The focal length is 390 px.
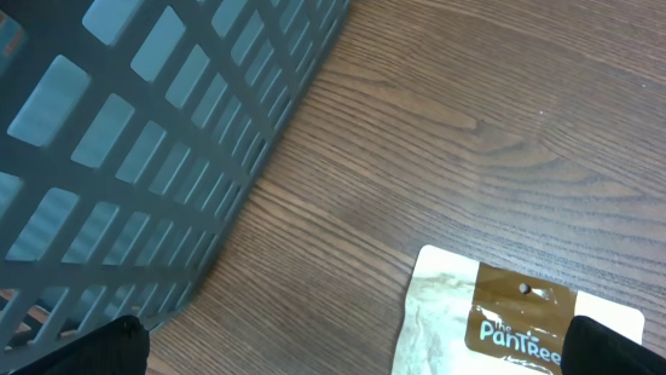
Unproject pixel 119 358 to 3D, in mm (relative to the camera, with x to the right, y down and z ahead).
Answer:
(-46, 37, 84)

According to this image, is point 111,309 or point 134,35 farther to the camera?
point 111,309

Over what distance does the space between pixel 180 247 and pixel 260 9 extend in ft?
0.44

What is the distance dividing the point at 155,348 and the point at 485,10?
0.39 m

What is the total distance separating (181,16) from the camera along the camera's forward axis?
0.474 feet

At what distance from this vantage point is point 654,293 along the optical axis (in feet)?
0.85

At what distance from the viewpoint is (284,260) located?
308 millimetres

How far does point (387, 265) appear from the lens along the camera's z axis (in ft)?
0.97

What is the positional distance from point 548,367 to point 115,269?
0.17 meters

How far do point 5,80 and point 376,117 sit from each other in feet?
0.84

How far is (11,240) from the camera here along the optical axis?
0.396 ft

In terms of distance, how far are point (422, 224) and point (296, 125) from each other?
5.25 inches

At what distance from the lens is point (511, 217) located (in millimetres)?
289

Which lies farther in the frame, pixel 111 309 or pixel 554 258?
pixel 554 258

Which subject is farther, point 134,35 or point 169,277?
point 169,277

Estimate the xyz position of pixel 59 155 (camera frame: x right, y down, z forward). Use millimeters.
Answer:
(-84, -10, 123)

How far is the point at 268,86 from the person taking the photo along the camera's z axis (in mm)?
239

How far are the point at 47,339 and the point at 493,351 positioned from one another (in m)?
0.24

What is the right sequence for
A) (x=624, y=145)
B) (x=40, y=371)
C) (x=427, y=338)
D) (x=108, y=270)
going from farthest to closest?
(x=624, y=145) → (x=427, y=338) → (x=108, y=270) → (x=40, y=371)

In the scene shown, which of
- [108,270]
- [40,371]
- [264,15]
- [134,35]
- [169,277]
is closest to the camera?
[40,371]

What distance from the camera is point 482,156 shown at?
0.30m

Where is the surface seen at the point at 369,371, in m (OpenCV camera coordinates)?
(0.026, 0.133, 0.278)

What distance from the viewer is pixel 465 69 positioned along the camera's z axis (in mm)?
326
